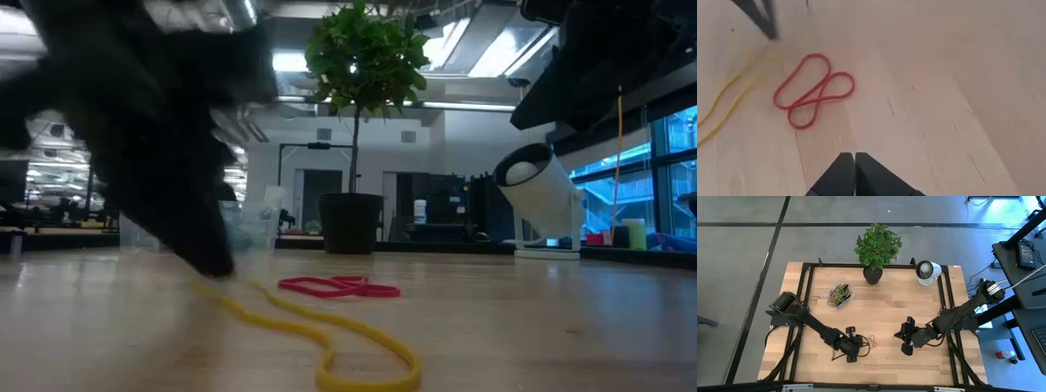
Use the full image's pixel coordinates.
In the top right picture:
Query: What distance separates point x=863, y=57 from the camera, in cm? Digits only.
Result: 27.6
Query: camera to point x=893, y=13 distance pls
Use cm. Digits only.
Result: 30.3
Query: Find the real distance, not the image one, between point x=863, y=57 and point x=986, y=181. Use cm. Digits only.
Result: 14.3
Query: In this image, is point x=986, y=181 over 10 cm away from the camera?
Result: Yep.
